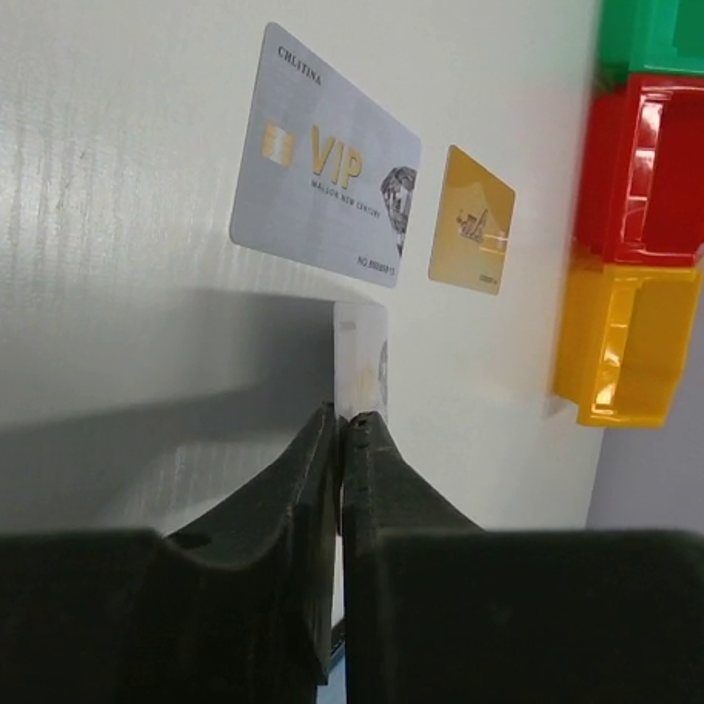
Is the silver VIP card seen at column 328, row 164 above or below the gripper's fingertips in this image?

The silver VIP card seen at column 328, row 164 appears above the gripper's fingertips in the image.

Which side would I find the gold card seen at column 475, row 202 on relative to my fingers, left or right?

My answer: right.

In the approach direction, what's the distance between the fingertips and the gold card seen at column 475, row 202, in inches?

5.5 inches from the fingertips.

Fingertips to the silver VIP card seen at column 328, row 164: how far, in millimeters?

About 75 millimeters.

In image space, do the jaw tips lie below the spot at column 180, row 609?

No.

